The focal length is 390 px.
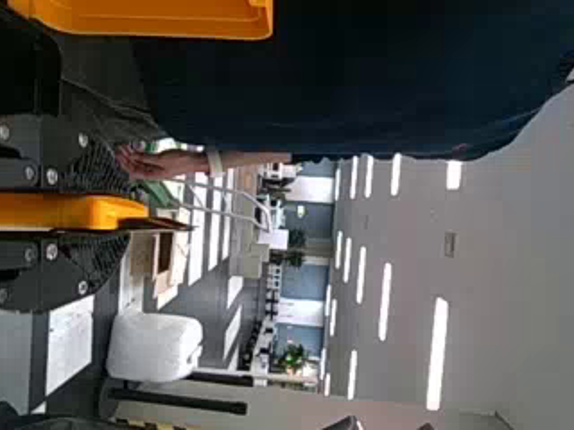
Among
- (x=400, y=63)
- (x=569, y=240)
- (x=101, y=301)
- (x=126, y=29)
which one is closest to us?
(x=126, y=29)

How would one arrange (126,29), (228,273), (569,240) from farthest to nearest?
(228,273) > (569,240) > (126,29)

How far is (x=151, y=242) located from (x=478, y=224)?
2818 millimetres

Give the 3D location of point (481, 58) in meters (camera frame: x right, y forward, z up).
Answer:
(0.200, 0.419, 0.163)

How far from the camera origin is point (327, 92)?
0.444 meters

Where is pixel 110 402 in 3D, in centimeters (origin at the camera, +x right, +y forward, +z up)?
(-108.7, 229.3, -115.6)

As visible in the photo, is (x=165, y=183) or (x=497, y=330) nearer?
(x=165, y=183)

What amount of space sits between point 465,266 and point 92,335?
126.70 inches

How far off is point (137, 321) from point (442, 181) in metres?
3.599

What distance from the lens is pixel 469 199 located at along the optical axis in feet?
12.586

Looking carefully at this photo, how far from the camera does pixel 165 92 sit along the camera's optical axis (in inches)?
18.60

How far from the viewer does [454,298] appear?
12.870ft

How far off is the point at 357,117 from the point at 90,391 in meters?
2.335

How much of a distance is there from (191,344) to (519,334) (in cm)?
225.6

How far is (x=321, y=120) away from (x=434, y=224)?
4.490 meters

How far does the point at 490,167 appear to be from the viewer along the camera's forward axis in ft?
11.449

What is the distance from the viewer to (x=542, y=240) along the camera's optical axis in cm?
269.2

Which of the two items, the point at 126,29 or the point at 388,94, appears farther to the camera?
the point at 388,94

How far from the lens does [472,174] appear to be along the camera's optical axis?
3.834 meters

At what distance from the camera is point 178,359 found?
226.0 cm

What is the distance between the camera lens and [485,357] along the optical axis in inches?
128.19

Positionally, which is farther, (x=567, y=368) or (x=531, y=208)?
(x=531, y=208)

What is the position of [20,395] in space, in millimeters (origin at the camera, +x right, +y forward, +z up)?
(-1128, 1540, -766)
